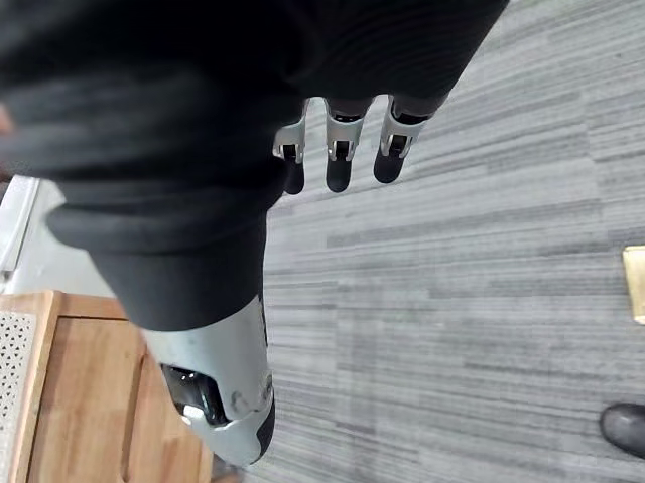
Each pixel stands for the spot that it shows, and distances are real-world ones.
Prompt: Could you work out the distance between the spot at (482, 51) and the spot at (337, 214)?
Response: approximately 17.6 inches

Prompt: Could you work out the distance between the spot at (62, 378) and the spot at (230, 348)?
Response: approximately 21.3 inches

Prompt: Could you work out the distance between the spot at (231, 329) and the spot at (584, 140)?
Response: approximately 25.9 inches

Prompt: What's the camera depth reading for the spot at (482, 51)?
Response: approximately 24.4 inches

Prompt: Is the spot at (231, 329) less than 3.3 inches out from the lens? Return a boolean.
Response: true

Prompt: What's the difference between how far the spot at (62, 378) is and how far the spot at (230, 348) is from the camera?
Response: approximately 14.8 inches

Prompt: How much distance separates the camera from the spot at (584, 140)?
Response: approximately 19.3 inches

